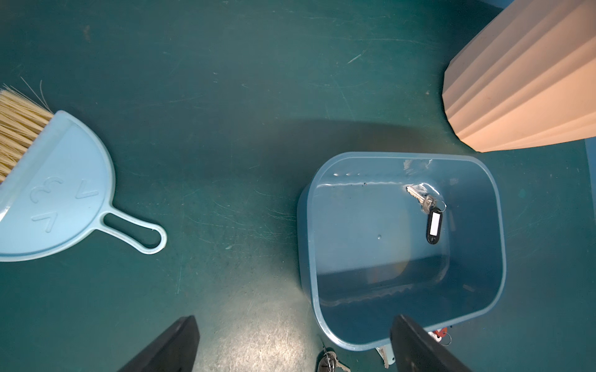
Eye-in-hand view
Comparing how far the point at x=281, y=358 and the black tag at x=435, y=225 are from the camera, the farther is the black tag at x=435, y=225.
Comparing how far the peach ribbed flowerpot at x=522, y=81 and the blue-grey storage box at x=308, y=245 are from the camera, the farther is the peach ribbed flowerpot.
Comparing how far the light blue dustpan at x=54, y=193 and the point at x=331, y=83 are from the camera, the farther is the point at x=331, y=83.
